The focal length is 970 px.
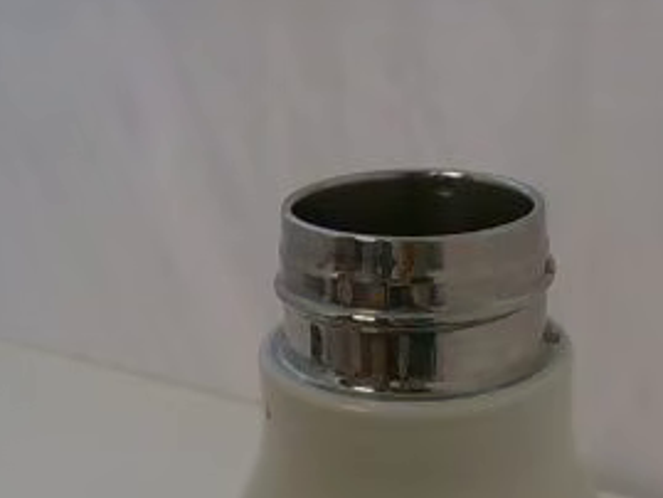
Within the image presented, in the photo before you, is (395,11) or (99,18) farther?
(99,18)

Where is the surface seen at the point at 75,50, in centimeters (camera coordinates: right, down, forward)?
(-14.9, -11.4, 58.7)

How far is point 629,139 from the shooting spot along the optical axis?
1.386 feet

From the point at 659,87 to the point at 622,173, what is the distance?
4.1cm

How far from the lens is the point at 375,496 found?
0.129 m

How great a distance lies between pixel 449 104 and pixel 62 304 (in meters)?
0.331

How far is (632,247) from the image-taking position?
436mm

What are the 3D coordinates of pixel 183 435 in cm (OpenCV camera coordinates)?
(-9.0, 11.4, 58.8)

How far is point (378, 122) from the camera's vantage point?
1.608 feet

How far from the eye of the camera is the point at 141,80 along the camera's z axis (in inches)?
22.33

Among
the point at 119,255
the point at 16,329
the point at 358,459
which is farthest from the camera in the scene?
the point at 16,329

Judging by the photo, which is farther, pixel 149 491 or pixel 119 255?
pixel 119 255

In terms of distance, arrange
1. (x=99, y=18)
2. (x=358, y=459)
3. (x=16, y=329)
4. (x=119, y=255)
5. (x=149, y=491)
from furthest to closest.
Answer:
(x=16, y=329) → (x=119, y=255) → (x=99, y=18) → (x=149, y=491) → (x=358, y=459)

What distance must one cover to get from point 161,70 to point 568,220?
0.245 m

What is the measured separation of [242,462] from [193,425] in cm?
6.2

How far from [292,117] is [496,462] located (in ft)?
1.323

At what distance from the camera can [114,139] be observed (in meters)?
0.593

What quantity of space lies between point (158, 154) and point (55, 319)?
0.171 m

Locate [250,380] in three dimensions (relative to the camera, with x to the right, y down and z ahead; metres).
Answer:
(-0.050, 0.082, 0.599)

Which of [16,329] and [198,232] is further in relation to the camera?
[16,329]

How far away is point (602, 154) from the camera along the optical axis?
1.415 ft

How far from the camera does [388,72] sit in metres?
0.479

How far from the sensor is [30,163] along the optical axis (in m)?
0.640
